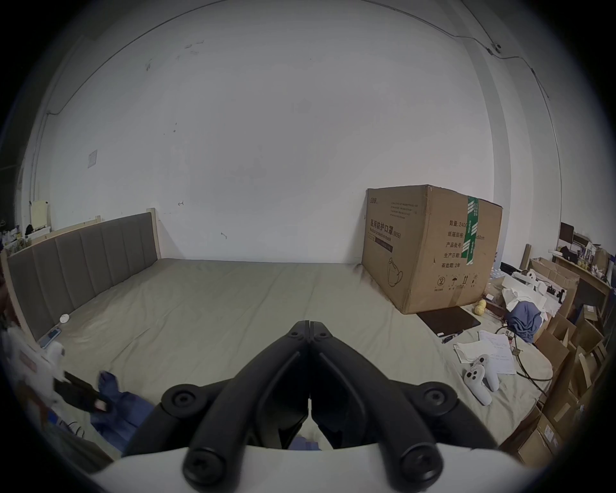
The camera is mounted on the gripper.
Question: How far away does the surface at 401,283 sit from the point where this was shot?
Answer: 68.4 centimetres

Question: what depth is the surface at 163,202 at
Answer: 104.3 centimetres

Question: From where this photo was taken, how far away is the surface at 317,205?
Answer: 111.5 centimetres

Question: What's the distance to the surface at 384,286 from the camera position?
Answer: 84.1 centimetres

